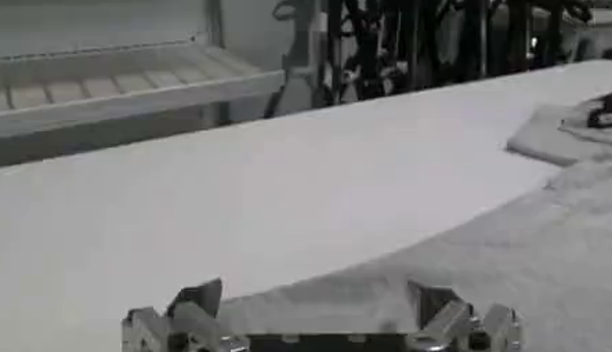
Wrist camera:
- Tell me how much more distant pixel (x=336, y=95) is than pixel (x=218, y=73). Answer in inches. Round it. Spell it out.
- Eight inches.
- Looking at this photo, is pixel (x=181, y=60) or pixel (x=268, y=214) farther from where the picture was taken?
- Pixel (x=181, y=60).
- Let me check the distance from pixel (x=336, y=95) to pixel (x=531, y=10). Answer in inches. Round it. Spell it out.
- Twenty-nine inches.
